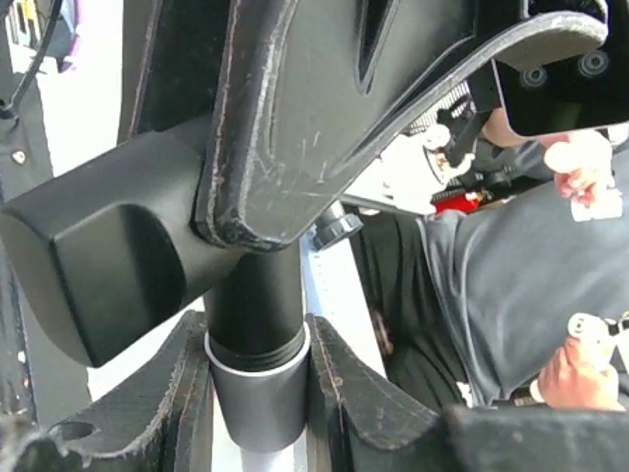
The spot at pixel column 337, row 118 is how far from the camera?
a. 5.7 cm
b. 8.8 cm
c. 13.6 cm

b

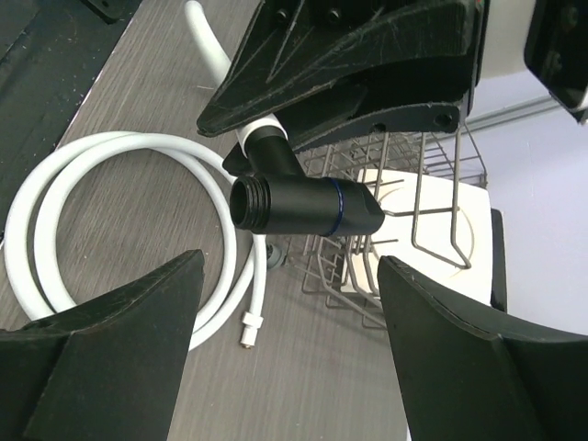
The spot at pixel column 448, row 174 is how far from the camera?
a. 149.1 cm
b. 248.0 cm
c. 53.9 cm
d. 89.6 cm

d

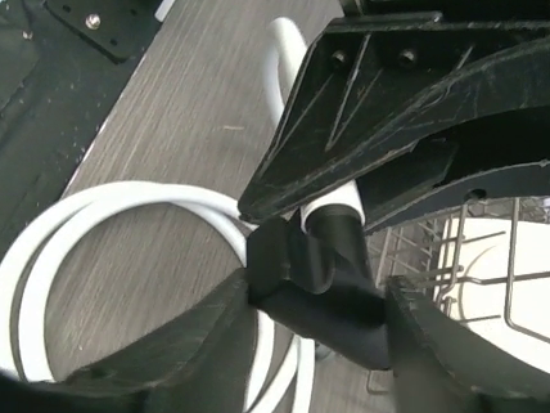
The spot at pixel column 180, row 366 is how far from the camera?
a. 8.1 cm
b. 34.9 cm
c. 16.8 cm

a

